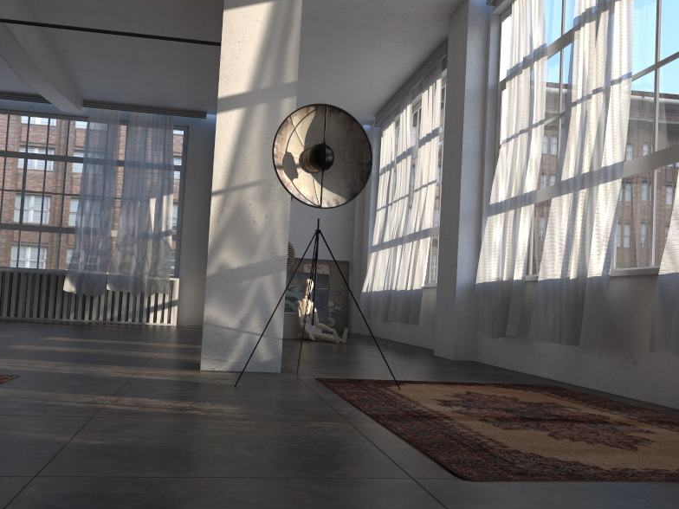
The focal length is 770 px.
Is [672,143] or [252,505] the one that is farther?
[672,143]

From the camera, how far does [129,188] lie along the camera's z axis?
1408cm

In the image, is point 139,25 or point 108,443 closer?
point 108,443

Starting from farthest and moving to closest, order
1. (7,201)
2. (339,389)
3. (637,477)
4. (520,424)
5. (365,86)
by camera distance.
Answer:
(7,201)
(365,86)
(339,389)
(520,424)
(637,477)

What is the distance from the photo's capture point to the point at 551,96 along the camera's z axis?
6.92 m

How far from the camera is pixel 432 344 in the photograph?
33.1 feet

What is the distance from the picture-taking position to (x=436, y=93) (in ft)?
33.8

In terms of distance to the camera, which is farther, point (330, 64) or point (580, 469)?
point (330, 64)

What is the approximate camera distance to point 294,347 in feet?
29.6

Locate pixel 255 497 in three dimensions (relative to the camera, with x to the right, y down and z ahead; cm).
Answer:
(-22, 65, 206)

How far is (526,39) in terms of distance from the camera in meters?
7.24

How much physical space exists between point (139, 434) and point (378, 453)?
35.6 inches

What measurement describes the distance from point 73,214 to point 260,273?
941cm

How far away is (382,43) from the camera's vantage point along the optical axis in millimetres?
10050

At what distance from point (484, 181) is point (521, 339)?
2.01 metres

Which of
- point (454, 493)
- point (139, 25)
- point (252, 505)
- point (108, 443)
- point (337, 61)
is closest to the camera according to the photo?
point (252, 505)

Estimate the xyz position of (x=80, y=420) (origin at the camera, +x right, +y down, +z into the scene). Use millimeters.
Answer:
(-1061, 680, 3177)

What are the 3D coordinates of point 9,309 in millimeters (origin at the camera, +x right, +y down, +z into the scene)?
(-5734, 959, 13556)

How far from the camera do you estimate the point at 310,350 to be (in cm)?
866

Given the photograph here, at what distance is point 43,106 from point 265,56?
967 cm

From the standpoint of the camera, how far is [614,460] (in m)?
2.79

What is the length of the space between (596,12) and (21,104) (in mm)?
11285

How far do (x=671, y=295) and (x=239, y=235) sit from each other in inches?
119
